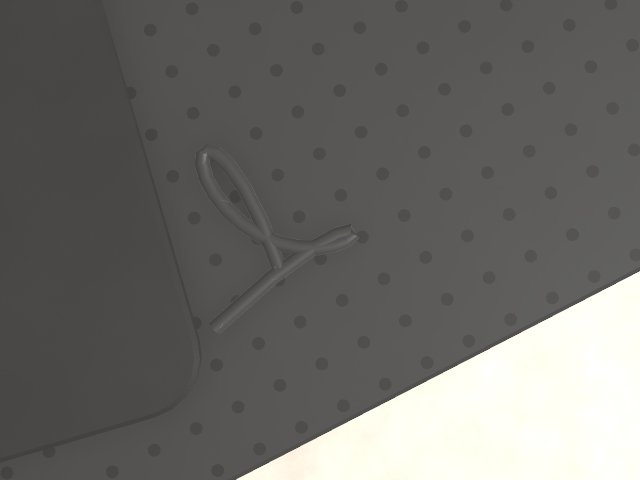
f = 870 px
Operator: In this picture, how far from the camera is point <59, 469>? In cm, please. Tell me briefly.
Robot: Its depth is about 36.5 centimetres.
Operator: What's the z-distance of point <154, 363> from the camera? In cm, please. Tell me briefly.
Robot: Roughly 35.6 centimetres.
Operator: dist point <103, 410> to point <256, 22>? In cm, please. Tell me briefly.
Robot: About 17.3 centimetres, straight-line.
Operator: Find the depth of point <162, 276>. In cm, please. Tell me briefly.
Robot: Roughly 35.6 centimetres.
Operator: From the viewpoint of this shot, is point <103, 410> under 63 centimetres away? Write 1 for yes and 0 for no.
Robot: 1
Operator: What's the as-the-crow-flies distance from point <3, 187> to point <162, 276>? In cm, please. Tell me briefly.
Robot: Straight line: 7.4 centimetres.
Operator: I'd like the distance from the camera to point <290, 87>. In cm, please. Tell me briefly.
Robot: Point <290, 87> sits about 36.7 centimetres away.
Operator: At what distance from the camera does point <256, 22> appear? In cm, please. Tell me briefly.
Robot: Depth: 36.7 centimetres.
